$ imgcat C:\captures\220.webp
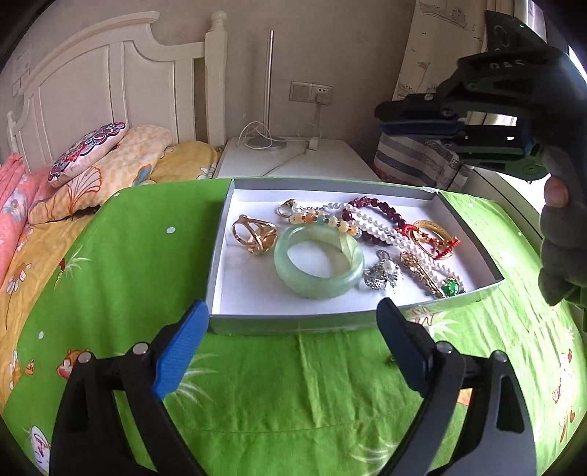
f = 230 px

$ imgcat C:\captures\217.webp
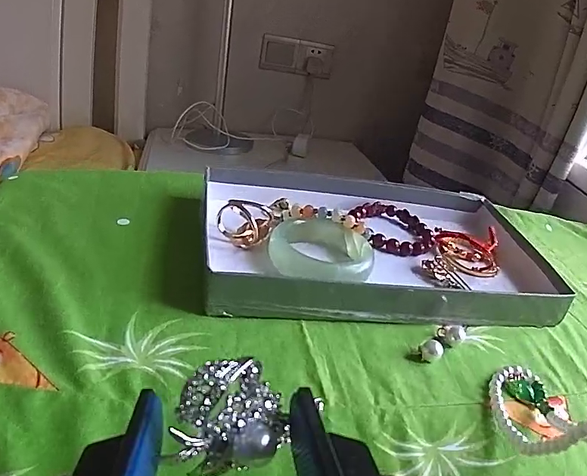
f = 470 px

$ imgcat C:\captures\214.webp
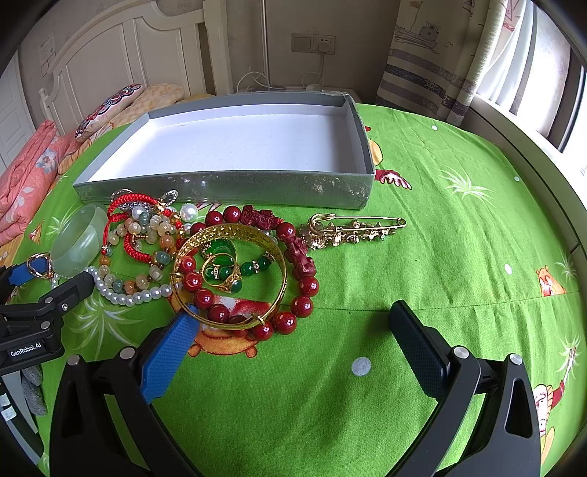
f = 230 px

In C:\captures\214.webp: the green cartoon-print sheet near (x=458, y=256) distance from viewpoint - 5.0 in
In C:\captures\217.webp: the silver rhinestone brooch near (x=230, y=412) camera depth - 4.3 in
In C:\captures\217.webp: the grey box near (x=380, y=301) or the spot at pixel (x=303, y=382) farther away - the grey box near (x=380, y=301)
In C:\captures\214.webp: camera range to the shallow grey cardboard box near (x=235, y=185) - 5.7 in
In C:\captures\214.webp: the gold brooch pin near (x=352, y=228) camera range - 5.5 in
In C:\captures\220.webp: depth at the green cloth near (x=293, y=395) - 4.7 in
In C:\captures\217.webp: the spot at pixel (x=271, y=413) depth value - 4.4 in
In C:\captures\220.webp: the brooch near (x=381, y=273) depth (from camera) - 7.4 in
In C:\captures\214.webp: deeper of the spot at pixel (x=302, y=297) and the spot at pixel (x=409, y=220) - the spot at pixel (x=409, y=220)
